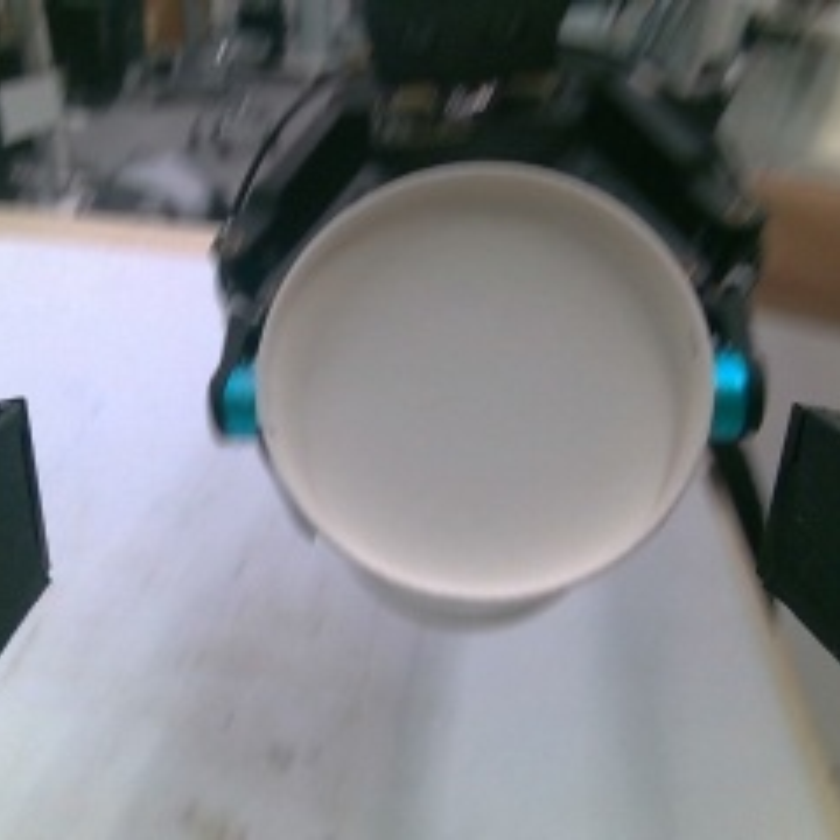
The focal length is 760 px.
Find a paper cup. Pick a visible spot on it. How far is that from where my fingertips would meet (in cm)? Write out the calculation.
Where the fingertips would meet: pixel (397, 470), depth: about 11.4 cm
Paper cup: pixel (484, 369), depth: about 14.1 cm
Ahead = object depth - fingertip depth = 14.1 - 11.4 = 2.7 cm
Right of the fingertips: about 1.9 cm
Down from the fingertips: about -1.7 cm
Straight-line distance = sqrt(ahead^2 + right^2 + down^2) = sqrt(2.7^2 + 1.9^2 + (-1.7)^2) = 3.7 cm
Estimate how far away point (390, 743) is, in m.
0.241
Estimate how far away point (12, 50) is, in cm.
252.8
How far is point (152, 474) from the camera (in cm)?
35.2
